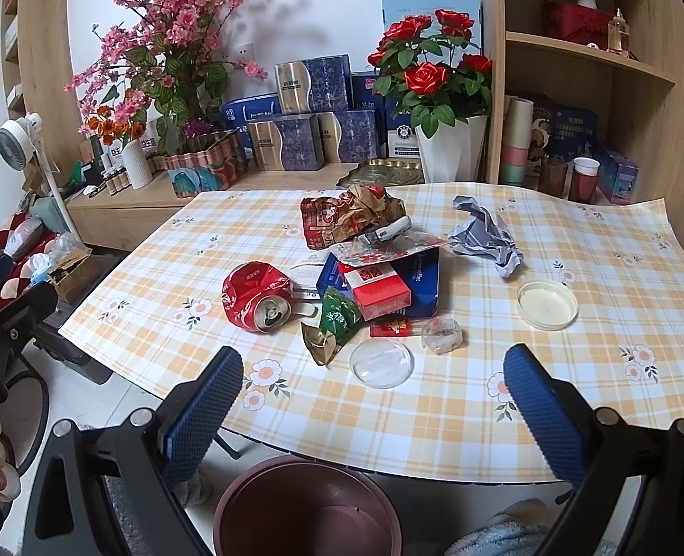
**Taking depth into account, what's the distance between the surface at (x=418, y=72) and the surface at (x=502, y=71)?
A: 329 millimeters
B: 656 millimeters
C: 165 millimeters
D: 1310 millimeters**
C

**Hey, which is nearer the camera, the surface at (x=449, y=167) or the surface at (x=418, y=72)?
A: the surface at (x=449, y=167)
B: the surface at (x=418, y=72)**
B

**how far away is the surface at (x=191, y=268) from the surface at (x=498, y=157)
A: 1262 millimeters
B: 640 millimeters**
B

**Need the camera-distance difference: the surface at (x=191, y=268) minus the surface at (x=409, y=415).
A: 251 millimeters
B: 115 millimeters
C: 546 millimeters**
A

